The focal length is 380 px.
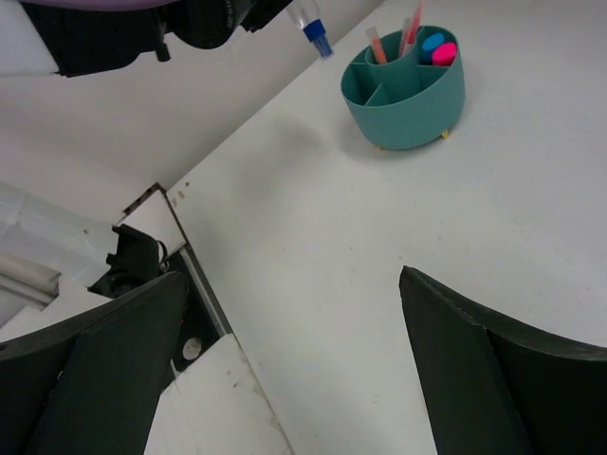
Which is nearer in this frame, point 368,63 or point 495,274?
point 495,274

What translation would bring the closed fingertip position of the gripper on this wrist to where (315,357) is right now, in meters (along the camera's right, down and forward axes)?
(0.016, 0.120, 0.259)

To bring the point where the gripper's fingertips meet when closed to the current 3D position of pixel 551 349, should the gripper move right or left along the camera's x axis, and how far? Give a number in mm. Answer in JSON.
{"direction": "right", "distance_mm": 51}

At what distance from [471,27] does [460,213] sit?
0.35 meters

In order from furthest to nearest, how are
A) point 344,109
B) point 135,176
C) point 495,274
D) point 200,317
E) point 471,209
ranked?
point 135,176 → point 344,109 → point 200,317 → point 471,209 → point 495,274

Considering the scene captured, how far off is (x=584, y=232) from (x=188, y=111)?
64.9 cm

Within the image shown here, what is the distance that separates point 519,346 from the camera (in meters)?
0.07

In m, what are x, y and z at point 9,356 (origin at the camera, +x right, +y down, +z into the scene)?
(-0.054, 0.023, 0.067)

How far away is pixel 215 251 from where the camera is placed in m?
0.58

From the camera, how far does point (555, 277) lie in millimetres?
342

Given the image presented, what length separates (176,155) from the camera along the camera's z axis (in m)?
0.75

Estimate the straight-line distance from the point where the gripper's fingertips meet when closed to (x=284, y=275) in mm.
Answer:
344

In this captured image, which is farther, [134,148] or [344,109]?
[134,148]

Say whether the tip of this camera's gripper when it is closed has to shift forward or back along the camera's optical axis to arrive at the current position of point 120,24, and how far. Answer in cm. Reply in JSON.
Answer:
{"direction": "forward", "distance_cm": 9.7}

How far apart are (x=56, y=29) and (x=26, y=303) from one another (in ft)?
2.12

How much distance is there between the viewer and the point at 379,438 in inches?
13.30

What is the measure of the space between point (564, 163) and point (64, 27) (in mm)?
465

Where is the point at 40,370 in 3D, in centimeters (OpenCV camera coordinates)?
(-4.9, 2.6, 6.8)

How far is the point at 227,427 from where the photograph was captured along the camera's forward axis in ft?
1.35

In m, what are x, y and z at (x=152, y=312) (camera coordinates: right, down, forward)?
(-0.048, 0.026, 0.117)

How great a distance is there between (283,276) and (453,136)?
11.25 inches

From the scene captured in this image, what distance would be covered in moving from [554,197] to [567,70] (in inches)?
7.53

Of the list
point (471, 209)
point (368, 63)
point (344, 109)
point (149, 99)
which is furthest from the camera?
point (149, 99)

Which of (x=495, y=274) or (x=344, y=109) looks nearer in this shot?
(x=495, y=274)

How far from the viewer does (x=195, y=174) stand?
72.1 cm

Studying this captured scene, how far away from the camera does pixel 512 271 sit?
1.188 ft

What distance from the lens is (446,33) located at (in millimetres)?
446
